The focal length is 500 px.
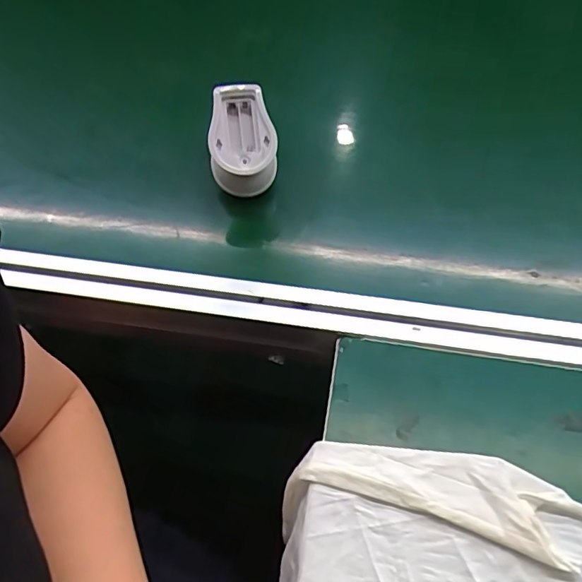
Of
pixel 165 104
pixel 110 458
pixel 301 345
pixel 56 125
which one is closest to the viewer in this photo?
pixel 110 458

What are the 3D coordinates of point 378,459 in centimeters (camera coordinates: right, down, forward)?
(5.9, 11.3, 33.3)

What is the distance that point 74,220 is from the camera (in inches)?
23.68

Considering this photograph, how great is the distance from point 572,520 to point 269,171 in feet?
1.180

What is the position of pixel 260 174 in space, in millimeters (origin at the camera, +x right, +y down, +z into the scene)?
(-28, -107, 455)

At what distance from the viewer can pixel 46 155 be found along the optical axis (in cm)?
58.2

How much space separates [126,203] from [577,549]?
1.739 feet

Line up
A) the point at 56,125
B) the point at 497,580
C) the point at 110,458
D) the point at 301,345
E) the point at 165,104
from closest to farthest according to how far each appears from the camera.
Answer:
the point at 497,580 → the point at 110,458 → the point at 301,345 → the point at 165,104 → the point at 56,125

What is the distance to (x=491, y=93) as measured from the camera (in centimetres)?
54.0

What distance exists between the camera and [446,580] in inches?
11.48

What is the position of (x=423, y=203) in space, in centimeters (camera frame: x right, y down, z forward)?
(22.9, -15.1, 85.8)

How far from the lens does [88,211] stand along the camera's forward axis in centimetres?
59.4

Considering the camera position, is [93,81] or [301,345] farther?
[93,81]

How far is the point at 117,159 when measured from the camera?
0.567 metres

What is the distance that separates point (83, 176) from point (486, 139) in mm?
520

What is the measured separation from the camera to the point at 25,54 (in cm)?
55.1

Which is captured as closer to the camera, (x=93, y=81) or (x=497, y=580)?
(x=497, y=580)

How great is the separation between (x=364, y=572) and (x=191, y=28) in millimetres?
833

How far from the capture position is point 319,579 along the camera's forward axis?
0.292m

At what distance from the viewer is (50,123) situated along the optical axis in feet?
1.880

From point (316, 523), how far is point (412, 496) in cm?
6.3

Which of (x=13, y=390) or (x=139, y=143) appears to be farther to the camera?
(x=139, y=143)

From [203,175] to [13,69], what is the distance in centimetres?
25.6
